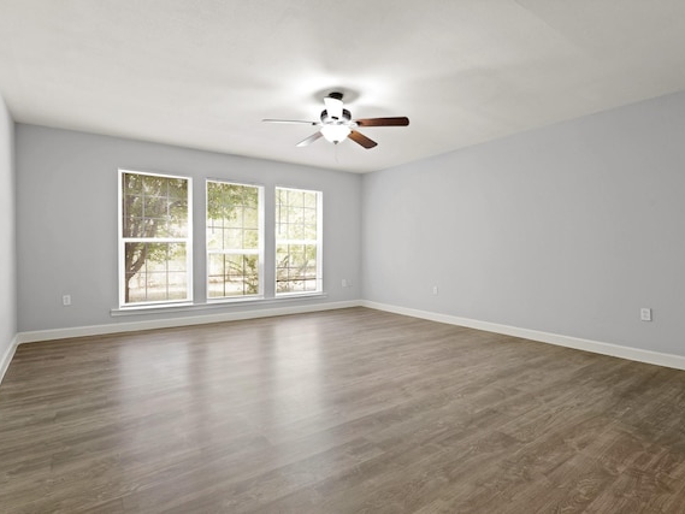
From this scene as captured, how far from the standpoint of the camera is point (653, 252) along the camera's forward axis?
3632 mm

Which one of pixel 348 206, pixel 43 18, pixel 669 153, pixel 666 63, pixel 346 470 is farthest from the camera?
pixel 348 206

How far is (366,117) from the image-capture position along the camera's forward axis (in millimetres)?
4078

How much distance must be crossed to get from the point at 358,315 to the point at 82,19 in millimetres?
4809

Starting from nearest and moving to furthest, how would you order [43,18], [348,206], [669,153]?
[43,18]
[669,153]
[348,206]

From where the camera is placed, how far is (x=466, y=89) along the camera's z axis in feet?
11.0

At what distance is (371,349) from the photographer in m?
4.03

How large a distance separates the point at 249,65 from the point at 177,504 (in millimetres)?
2826

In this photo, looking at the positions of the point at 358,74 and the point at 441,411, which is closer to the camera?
the point at 441,411

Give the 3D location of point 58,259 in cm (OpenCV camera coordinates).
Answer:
(-336, 3, 438)

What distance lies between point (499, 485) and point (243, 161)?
518 cm

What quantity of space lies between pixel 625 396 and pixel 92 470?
3.44 meters

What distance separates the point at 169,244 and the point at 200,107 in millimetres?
2189

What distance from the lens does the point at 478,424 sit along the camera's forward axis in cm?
234

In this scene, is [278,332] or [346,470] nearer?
[346,470]

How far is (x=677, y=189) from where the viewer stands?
11.5ft

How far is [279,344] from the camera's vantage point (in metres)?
4.19

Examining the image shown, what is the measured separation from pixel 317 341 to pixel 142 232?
2761 mm

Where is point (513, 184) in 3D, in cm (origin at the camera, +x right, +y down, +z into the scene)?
(212, -90, 476)

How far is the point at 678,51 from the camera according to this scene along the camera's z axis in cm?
275

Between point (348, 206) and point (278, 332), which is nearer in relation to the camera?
point (278, 332)

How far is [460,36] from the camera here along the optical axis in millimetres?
2510

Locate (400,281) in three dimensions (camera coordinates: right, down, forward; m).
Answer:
(0.96, 0.40, 6.33)
